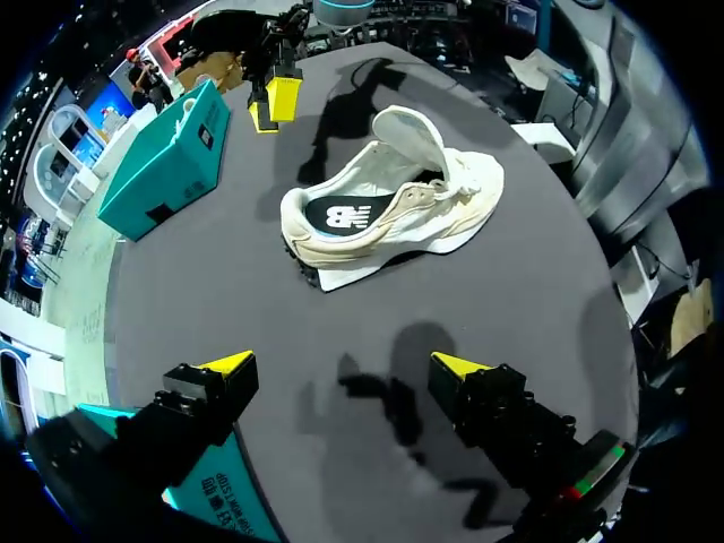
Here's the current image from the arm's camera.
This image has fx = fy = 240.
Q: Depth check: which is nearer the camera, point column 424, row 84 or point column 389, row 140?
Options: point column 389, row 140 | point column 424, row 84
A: point column 389, row 140
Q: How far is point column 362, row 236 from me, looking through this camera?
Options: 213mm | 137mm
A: 213mm
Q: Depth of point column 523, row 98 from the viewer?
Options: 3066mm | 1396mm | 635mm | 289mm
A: 1396mm
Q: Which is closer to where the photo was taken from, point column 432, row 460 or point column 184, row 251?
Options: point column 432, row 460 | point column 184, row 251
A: point column 432, row 460
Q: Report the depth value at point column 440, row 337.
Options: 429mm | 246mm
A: 246mm
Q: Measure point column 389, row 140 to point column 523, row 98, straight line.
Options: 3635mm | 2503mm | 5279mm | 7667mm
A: 2503mm
